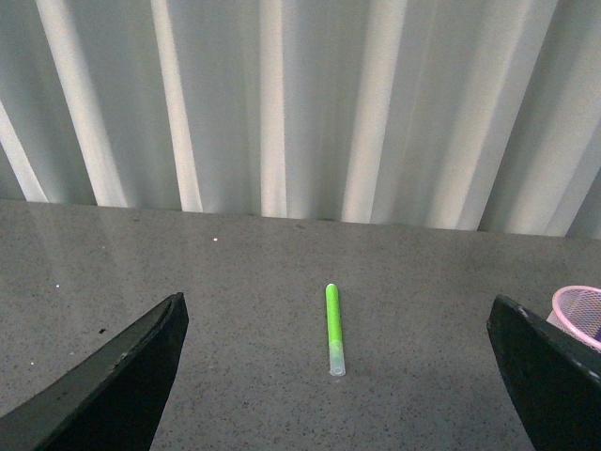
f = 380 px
> Is pixel (384, 203) further away from the camera than pixel (524, 91)?
A: No B: Yes
B
> Compared with pixel (238, 112), is pixel (202, 21) farther from the camera?
A: Yes B: No
B
> Looking at this photo, is pixel (539, 210) or pixel (57, 61) farther from where the picture was taken?
A: pixel (539, 210) B: pixel (57, 61)
A
> Camera distance of pixel (438, 96)?
A: 22.7in B: 49.1in
A
> I want to know how far pixel (438, 96) is from pixel (238, 112).
A: 25.6in B: 12.4in C: 53.0in D: 109.3in
B
> What is the distance between pixel (524, 91) and pixel (384, 203), measured point to point?
A: 10.4in B: 6.2in C: 3.7in
A
